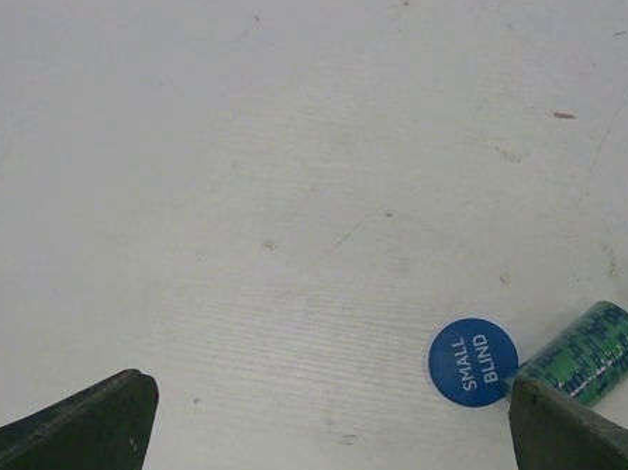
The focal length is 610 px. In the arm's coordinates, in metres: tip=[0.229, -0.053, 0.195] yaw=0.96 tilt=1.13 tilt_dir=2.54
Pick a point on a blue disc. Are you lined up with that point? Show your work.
Blue disc: pixel (472, 362)
Where the gripper would land, going straight down: (348, 434)
Offset right in the picture ≈ 0.068 m
Offset up in the picture ≈ 0.039 m
Picture right, in the arm's axes = (cos(yaw), sin(yaw)) = (cos(0.96), sin(0.96)) = (0.574, 0.819)
Picture up, in the arm's axes = (-sin(yaw), cos(yaw)) = (-0.819, 0.574)
Move = offset right × picture right + offset up × picture up = 0.068 × (0.574, 0.819) + 0.039 × (-0.819, 0.574) = (0.007, 0.078) m
New position = tip + move = (0.229, -0.053) + (0.007, 0.078) = (0.236, 0.025) m
Length of the move = √(0.007² + 0.078²) = 0.078 m
Lined up (within 0.02 m)? 0.078 ≥ 0.02, so no
